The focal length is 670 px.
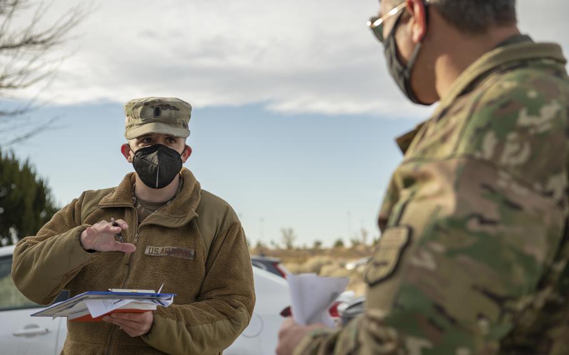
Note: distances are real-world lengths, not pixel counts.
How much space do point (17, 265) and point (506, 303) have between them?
8.26 ft

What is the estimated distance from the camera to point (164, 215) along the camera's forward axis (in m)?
3.30

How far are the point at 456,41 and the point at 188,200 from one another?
80.8 inches

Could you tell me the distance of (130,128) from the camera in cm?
341

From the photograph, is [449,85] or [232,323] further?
[232,323]

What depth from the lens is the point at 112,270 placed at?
3.20m

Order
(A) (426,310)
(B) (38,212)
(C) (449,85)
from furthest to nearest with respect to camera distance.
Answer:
(B) (38,212)
(C) (449,85)
(A) (426,310)

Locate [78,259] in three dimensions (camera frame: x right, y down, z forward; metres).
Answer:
(-0.93, 0.37, 3.00)

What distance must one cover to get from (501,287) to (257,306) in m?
4.10

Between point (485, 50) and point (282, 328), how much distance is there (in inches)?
34.7

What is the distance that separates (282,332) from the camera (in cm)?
176

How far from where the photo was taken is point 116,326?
313 centimetres

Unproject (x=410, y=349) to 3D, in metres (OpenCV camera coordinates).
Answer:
(0.25, 0.34, 1.32)

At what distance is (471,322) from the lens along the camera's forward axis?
1300mm

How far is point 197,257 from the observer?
324cm

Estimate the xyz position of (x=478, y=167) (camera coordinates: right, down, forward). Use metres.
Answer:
(0.39, -0.02, 1.35)

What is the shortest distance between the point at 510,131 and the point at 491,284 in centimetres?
31

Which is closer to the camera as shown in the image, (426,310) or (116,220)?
(426,310)

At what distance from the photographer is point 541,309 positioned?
4.64ft

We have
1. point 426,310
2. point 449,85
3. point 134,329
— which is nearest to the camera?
point 426,310

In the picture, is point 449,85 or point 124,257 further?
point 124,257

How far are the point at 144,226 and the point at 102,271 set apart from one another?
11.4 inches

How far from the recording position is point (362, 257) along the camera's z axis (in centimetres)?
2373
